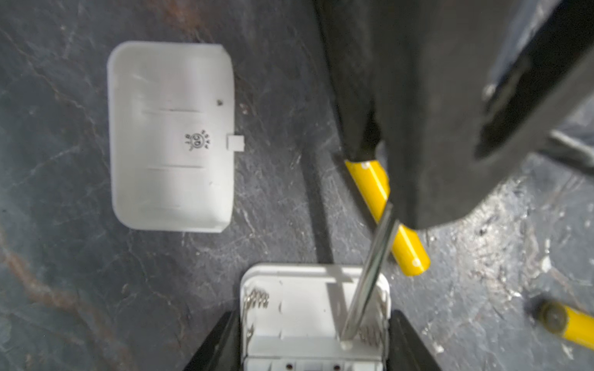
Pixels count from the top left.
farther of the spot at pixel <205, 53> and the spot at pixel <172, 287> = spot at pixel <172, 287>
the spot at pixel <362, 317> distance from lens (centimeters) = 8
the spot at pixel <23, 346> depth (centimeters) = 11
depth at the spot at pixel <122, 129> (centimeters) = 9
